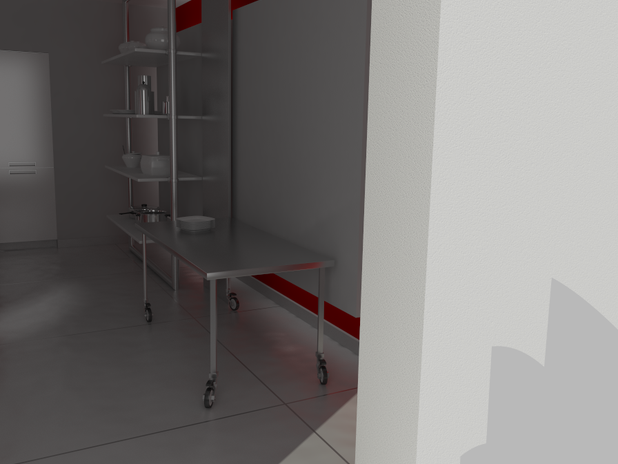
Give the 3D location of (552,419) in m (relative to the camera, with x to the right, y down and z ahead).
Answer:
(0.76, 0.59, 1.92)

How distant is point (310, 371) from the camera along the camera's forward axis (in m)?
3.52

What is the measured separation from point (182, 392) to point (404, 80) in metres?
2.24

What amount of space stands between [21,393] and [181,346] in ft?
3.17

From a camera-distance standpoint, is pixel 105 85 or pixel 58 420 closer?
pixel 58 420

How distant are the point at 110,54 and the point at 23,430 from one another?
4743mm

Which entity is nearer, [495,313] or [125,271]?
[495,313]

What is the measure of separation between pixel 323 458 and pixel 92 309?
2581 mm

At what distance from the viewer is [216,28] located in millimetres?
4578

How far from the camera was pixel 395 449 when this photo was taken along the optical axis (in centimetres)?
176

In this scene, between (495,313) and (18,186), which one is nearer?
(495,313)

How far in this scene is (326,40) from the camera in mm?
3308

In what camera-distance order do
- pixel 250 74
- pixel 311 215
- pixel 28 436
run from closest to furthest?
pixel 28 436, pixel 311 215, pixel 250 74

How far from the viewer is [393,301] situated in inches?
67.6

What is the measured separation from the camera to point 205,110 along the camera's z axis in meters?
4.93

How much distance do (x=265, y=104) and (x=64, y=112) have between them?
3308 millimetres

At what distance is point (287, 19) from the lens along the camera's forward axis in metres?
3.70

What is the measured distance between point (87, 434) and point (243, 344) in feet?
4.20

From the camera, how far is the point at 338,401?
316 centimetres

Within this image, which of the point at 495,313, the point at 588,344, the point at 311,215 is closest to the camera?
the point at 495,313

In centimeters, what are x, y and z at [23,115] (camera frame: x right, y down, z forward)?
(-292, -119, 626)

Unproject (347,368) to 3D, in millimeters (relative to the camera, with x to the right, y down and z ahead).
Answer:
(228, 794, 3580)

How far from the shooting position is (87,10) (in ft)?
20.9
